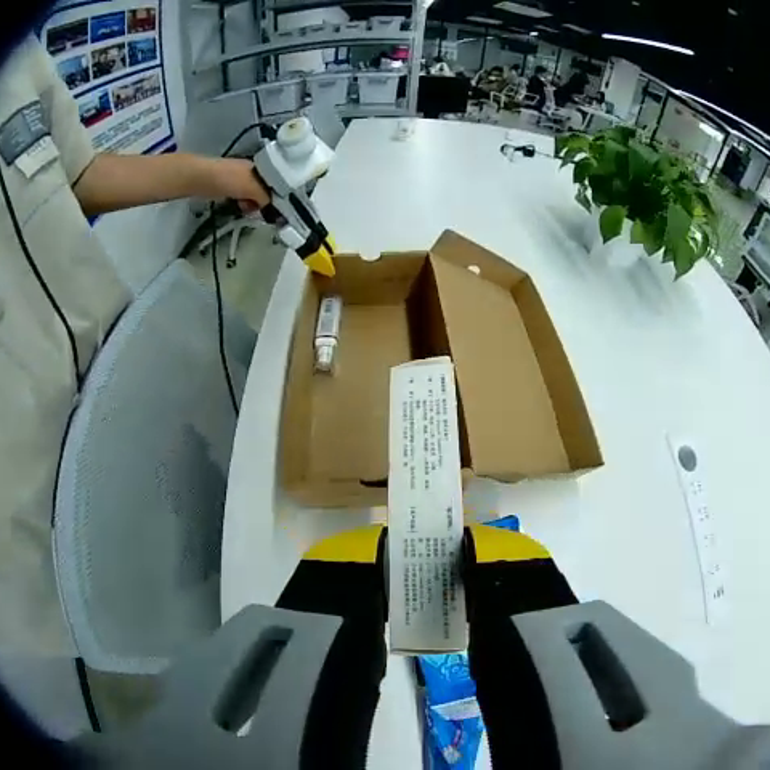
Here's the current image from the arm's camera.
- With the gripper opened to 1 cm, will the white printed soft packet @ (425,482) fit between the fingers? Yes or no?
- No.
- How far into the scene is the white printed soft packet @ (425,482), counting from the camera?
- About 11.9 cm.
